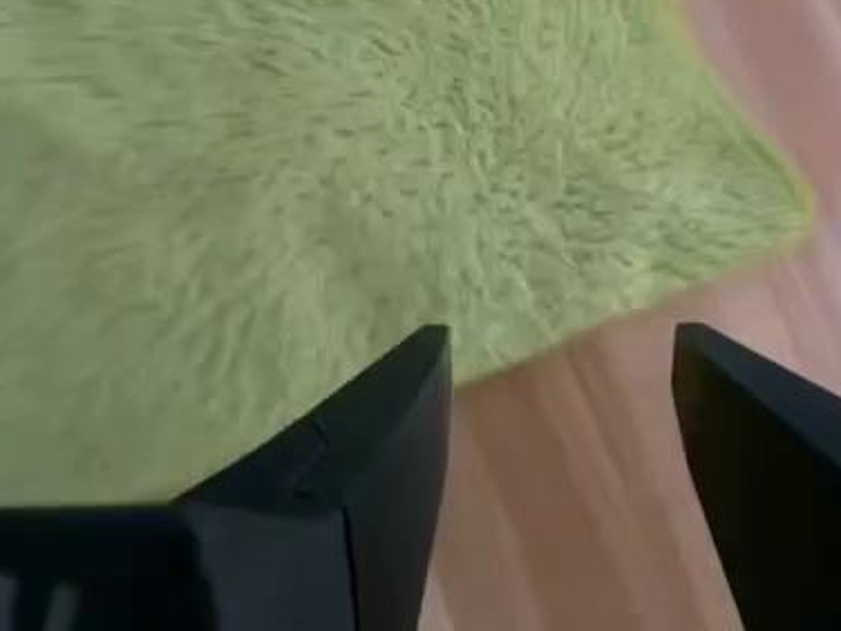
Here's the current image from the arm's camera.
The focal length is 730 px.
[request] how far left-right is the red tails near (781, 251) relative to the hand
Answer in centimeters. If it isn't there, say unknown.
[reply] unknown
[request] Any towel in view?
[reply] Yes
